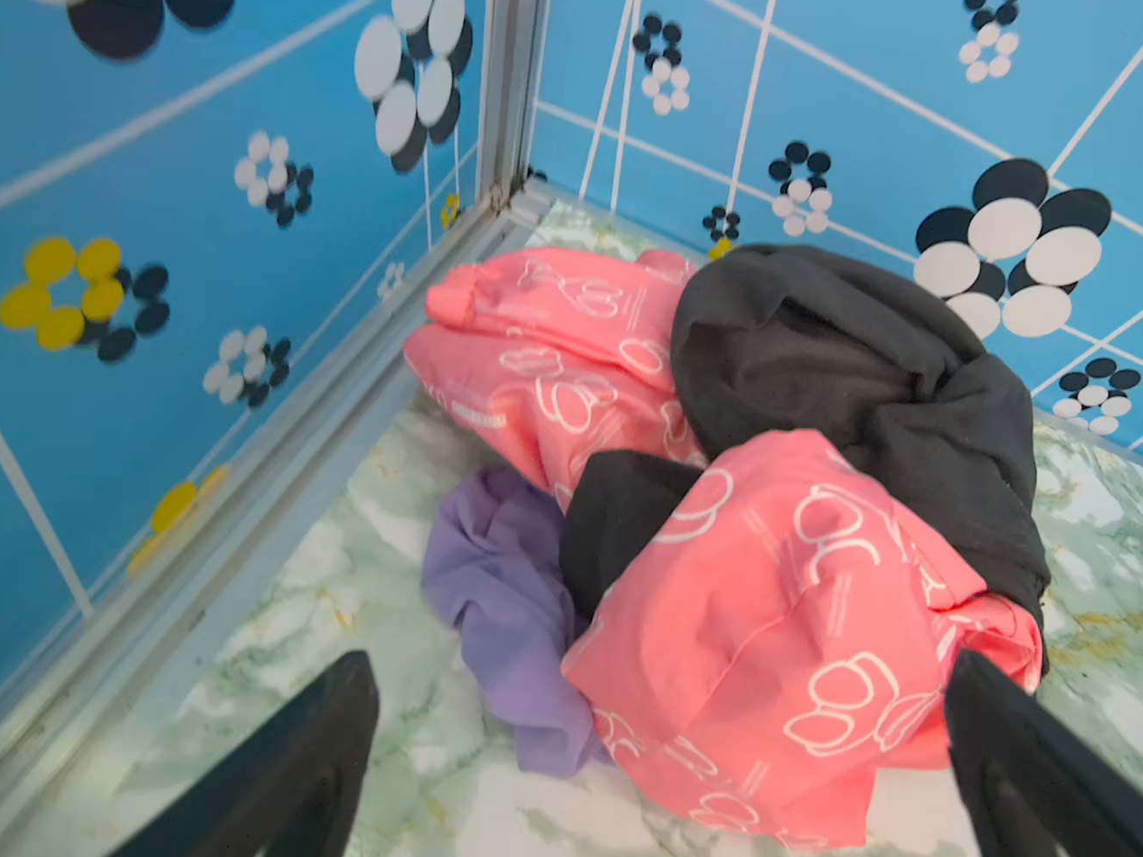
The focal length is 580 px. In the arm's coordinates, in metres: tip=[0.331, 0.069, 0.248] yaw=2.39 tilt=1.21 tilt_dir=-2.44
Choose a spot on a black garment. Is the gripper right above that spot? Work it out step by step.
Black garment: pixel (630, 490)
Where the gripper would land: (491, 828)
Offset right in the picture: about 0.033 m
Offset up in the picture: about 0.109 m
Picture right, in the arm's axes = (cos(yaw), sin(yaw)) = (cos(2.39), sin(2.39)) = (-0.731, 0.683)
Picture up, in the arm's axes = (-sin(yaw), cos(yaw)) = (-0.683, -0.731)
Move = offset right * picture right + offset up * picture up = 0.033 * (-0.731, 0.683) + 0.109 * (-0.683, -0.731) = (-0.099, -0.057) m
New position = tip + move = (0.331, 0.069) + (-0.099, -0.057) = (0.232, 0.012) m
Distance to move = sqrt((-0.099)^2 + (-0.057)^2) = 0.114 m
Lined up (within 0.02 m)? 0.114 >= 0.02, so no
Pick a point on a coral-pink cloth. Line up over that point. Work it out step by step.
Coral-pink cloth: pixel (537, 356)
Where the gripper would land: (491, 828)
Offset right in the picture: about -0.017 m, after correcting for the viewing angle (in raw pixels, the point is right of the landing spot)
Offset up in the picture: about 0.184 m
Picture right, in the arm's axes = (cos(yaw), sin(yaw)) = (cos(2.39), sin(2.39)) = (-0.731, 0.683)
Picture up, in the arm's axes = (-sin(yaw), cos(yaw)) = (-0.683, -0.731)
Move = offset right * picture right + offset up * picture up = -0.017 * (-0.731, 0.683) + 0.184 * (-0.683, -0.731) = (-0.113, -0.146) m
New position = tip + move = (0.331, 0.069) + (-0.113, -0.146) = (0.218, -0.077) m
Distance to move = sqrt((-0.113)^2 + (-0.146)^2) = 0.185 m
Lined up before the move (within 0.02 m)? 0.185 >= 0.02, so no
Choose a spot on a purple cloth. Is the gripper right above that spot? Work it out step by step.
Purple cloth: pixel (491, 581)
Where the gripper would land: (491, 828)
Offset right in the picture: about -0.020 m
Offset up in the picture: about 0.084 m
Picture right, in the arm's axes = (cos(yaw), sin(yaw)) = (cos(2.39), sin(2.39)) = (-0.731, 0.683)
Picture up, in the arm's axes = (-sin(yaw), cos(yaw)) = (-0.683, -0.731)
Move = offset right * picture right + offset up * picture up = -0.020 * (-0.731, 0.683) + 0.084 * (-0.683, -0.731) = (-0.043, -0.075) m
New position = tip + move = (0.331, 0.069) + (-0.043, -0.075) = (0.288, -0.006) m
Distance to move = sqrt((-0.043)^2 + (-0.075)^2) = 0.086 m
Lined up (within 0.02 m)? 0.086 >= 0.02, so no
